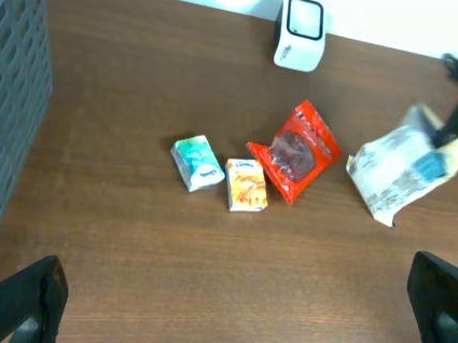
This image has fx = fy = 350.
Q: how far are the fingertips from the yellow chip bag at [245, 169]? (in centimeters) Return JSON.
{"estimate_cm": 41.6}
